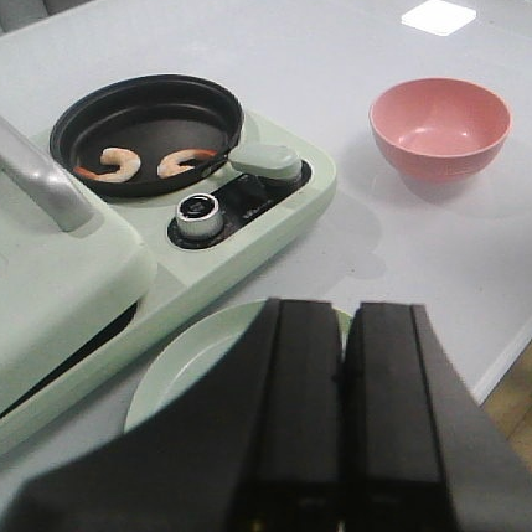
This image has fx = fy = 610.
Query: Which way should the wrist camera pan, right or left, to bring the silver handle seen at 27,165 to the middle of the image?
[A] left
[B] right
Result: A
Query: In standard image coordinates, is the x value of the silver handle greater than half the image width?
[A] yes
[B] no
Result: B
Query: If we cropped this photo down to only its right half, would the pink bowl seen at 440,128 still be in it?
[A] no
[B] yes
Result: B
